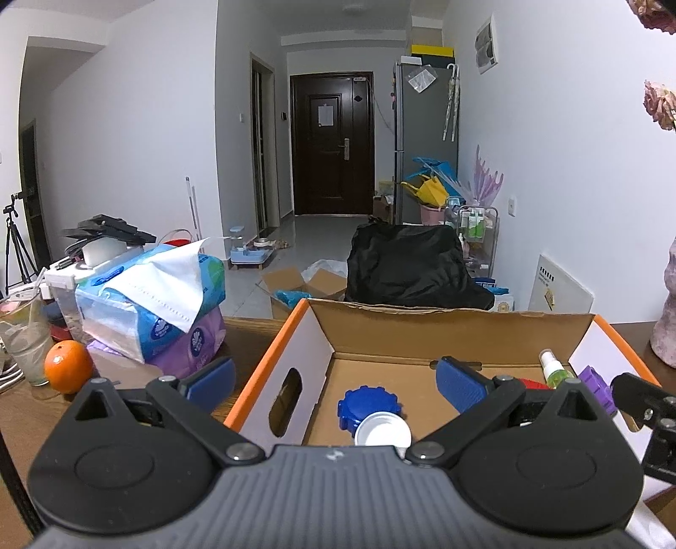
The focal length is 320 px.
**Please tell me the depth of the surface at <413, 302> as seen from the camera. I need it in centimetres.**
It's 130.5 centimetres away.

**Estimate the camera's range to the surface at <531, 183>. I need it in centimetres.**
About 125.9 centimetres from the camera.

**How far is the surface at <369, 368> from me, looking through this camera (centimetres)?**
About 32.7 centimetres.

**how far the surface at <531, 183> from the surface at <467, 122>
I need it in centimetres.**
They're about 124.4 centimetres apart.

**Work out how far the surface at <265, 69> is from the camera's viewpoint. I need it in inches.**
Roughly 123.5 inches from the viewpoint.

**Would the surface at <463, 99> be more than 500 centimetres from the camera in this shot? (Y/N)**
N.

